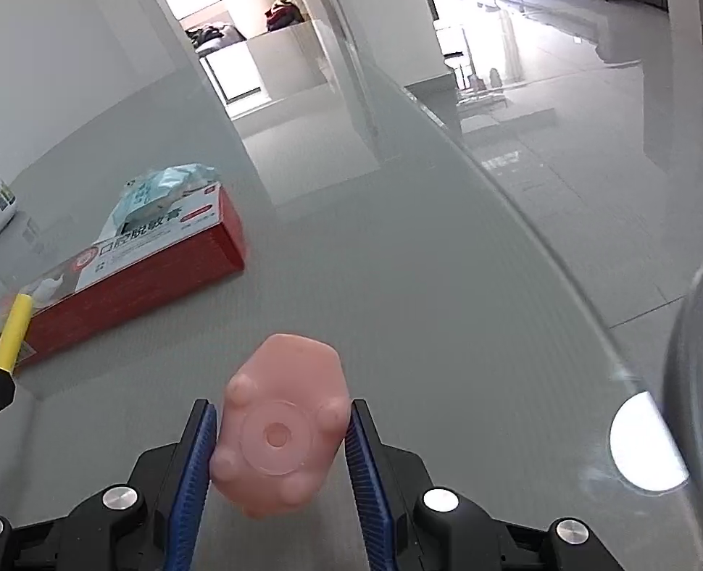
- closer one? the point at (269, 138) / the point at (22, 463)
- That's the point at (22, 463).
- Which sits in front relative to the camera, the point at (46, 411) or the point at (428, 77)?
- Should be the point at (46, 411).
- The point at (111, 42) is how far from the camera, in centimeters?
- 169.2 centimetres.
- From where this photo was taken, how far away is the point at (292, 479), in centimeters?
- It's 9.7 centimetres away.
